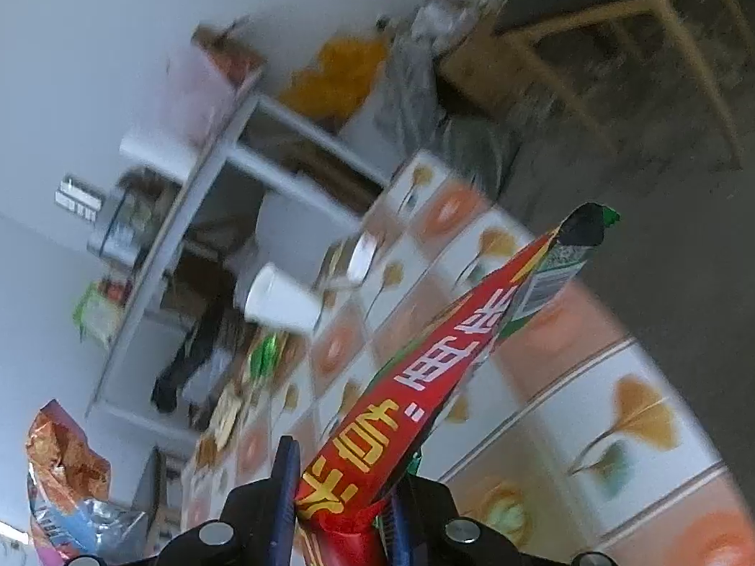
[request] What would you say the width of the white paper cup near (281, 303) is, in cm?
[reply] Approx. 6.8 centimeters.
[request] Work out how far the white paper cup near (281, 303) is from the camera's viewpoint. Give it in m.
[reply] Approx. 0.568 meters.
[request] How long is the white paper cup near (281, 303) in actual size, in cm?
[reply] Approx. 10.4 centimeters.
